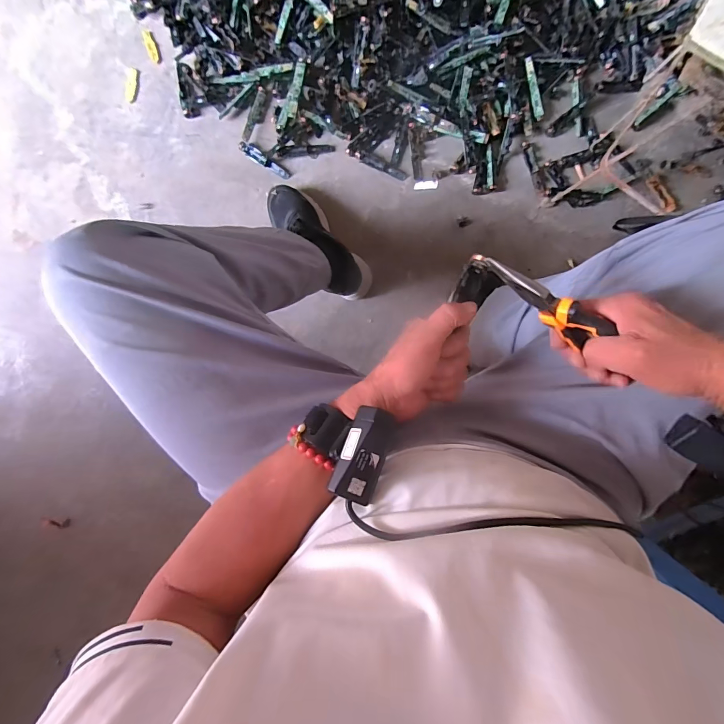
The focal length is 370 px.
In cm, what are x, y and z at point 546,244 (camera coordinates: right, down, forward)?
(36.6, -23.4, 72.4)

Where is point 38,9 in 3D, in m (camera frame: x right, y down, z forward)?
(-0.577, -0.630, 0.653)

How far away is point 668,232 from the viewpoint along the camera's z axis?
14.34 inches

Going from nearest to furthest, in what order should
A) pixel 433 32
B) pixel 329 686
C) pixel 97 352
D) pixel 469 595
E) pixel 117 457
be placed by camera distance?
pixel 329 686 < pixel 469 595 < pixel 97 352 < pixel 433 32 < pixel 117 457

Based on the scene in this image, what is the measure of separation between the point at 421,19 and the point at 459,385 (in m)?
0.669

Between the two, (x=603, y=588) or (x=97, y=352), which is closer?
(x=603, y=588)

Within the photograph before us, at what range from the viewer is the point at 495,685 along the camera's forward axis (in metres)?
0.168

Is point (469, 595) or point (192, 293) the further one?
point (192, 293)

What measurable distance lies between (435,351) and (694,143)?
793 mm

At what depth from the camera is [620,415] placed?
334 mm

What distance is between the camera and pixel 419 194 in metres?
0.727

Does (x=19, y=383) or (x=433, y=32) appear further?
(x=19, y=383)

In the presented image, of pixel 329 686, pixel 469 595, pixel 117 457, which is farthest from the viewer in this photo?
pixel 117 457

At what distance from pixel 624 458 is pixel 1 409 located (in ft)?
3.733

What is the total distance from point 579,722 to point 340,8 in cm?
86.9

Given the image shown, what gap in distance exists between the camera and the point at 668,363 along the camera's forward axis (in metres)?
0.264

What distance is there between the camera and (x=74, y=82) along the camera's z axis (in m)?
0.687

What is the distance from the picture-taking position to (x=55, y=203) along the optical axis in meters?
0.721

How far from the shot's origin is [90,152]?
2.328 feet

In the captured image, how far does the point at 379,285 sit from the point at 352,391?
51.0cm

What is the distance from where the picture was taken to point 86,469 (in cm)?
79.4

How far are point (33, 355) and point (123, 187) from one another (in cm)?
41.4

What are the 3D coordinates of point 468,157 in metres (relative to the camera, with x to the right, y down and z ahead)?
(0.204, -0.393, 0.700)
